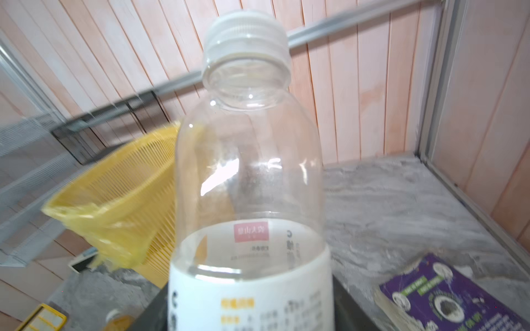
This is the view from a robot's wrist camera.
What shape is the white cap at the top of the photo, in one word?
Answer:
Cylindrical
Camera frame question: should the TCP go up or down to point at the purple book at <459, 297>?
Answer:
Down.
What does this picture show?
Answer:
A clear bottle with a white cap is held up close to the camera above a grey marbled surface, with a yellow basket-like container on the left, a purple book on the right and pinkish wood-look panels behind.
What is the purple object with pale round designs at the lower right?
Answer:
A book
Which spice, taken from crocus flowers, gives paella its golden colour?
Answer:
Saffron
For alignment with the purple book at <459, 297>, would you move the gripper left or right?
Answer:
Right.
